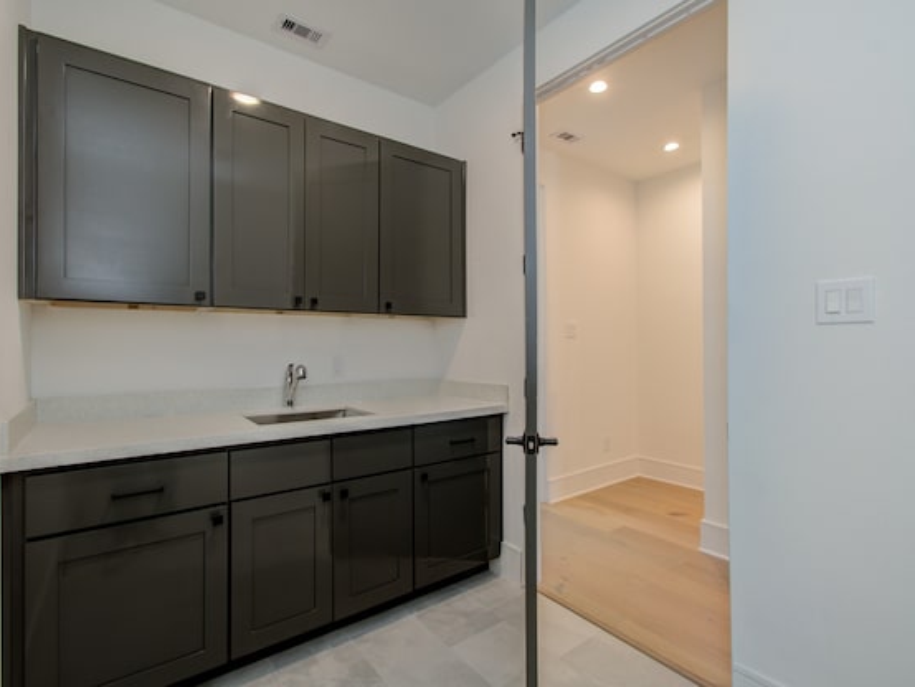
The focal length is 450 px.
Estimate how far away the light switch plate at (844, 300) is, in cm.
128.3
